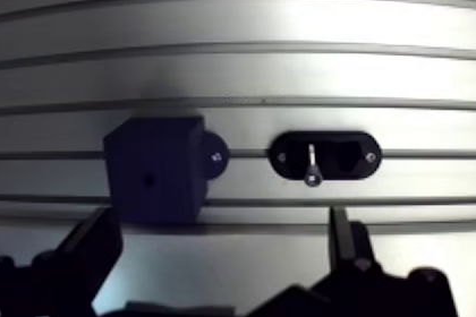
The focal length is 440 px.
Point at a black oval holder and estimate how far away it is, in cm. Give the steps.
Pixel: (328, 155)
Edge pixels: (268, 157), (382, 157)
Size in pixels = 382 - 268 = 114 px
Physical size ≈ 10.6 cm
Depth = focal length × physical size / size in pixels = 440 × 10.6 / 114 = 40.9 cm
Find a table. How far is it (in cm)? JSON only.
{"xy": [376, 13], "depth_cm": 36.7}
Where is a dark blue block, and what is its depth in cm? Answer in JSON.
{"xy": [155, 166], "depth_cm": 33.6}
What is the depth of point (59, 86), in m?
0.38
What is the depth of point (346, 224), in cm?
15.1
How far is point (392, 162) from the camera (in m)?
0.41
